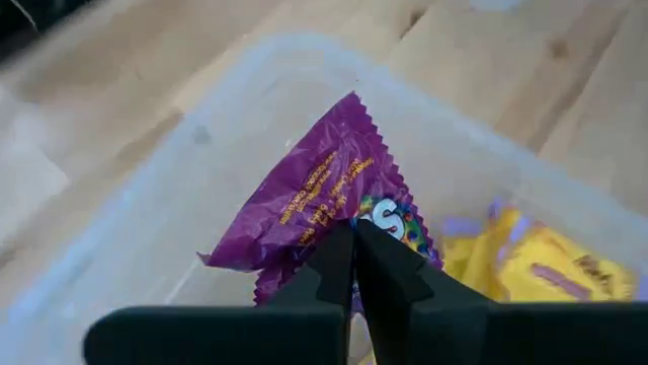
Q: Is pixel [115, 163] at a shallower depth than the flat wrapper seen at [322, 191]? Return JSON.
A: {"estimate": false}
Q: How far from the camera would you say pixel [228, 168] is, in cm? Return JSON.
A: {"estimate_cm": 19.8}
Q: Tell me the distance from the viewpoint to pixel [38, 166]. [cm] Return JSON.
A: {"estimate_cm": 18.7}
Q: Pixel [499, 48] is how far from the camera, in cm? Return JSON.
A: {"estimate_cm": 25.3}
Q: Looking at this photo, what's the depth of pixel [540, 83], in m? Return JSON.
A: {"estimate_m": 0.246}
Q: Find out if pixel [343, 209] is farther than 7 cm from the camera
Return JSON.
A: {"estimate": true}
